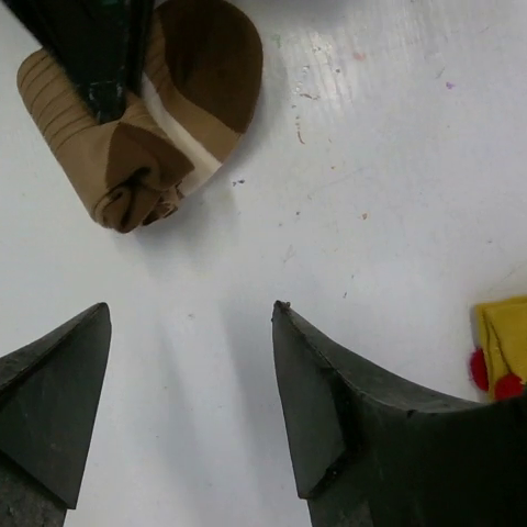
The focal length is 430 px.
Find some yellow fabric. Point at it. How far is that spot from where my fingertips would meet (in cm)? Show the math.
Where the fingertips would meet: pixel (188, 314), depth: about 14.9 cm
Yellow fabric: pixel (514, 323), depth: about 18.8 cm
Ahead = object depth - fingertip depth = 18.8 - 14.9 = 3.9 cm
Right of the fingertips: about 14.2 cm
Down from the fingertips: about 0.9 cm
Straight-line distance = sqrt(ahead^2 + right^2 + down^2) = sqrt(3.9^2 + 14.2^2 + 0.9^2) = 14.8 cm
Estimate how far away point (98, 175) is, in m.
0.180
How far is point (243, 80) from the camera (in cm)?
19.2
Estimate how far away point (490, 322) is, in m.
0.192
